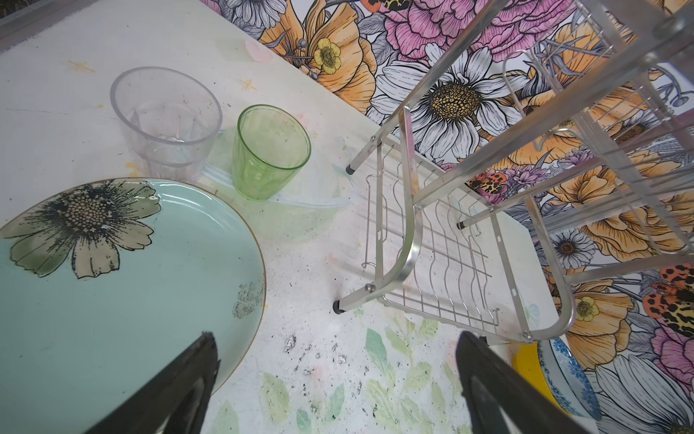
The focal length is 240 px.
Seen from the wrist camera, the dish rack at pixel [411, 210] is offset from the fingertips by 0.076 metres to the right.
Moving straight along its axis, the tool tip reaches the level of the dish rack at pixel [411, 210] after 0.156 metres.
